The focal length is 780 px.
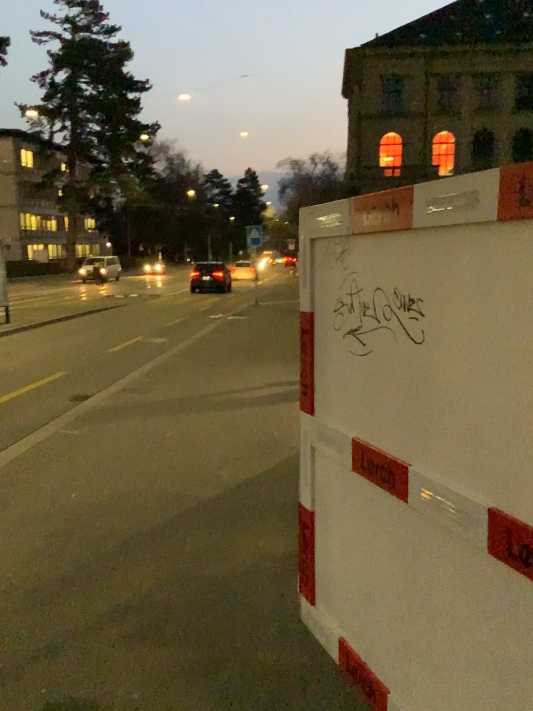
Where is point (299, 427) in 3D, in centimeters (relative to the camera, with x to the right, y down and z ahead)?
(17, 37, 396)

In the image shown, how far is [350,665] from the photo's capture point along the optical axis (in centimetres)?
343

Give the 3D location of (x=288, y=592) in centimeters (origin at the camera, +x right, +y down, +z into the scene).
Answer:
(13, 135, 439)

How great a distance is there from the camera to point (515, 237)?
2223mm

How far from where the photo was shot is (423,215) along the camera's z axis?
268 centimetres

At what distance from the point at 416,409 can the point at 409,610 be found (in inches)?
30.8

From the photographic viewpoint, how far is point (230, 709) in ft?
10.6

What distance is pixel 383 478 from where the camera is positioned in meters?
3.11

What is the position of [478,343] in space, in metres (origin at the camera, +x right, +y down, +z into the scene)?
(0.65, -0.04, 2.43)

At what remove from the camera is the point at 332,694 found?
11.0 ft

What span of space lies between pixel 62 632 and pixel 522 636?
2497mm

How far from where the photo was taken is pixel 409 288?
2830mm

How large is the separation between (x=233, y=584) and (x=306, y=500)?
87 centimetres

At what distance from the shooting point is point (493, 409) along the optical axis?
238 cm

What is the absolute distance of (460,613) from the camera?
259 cm
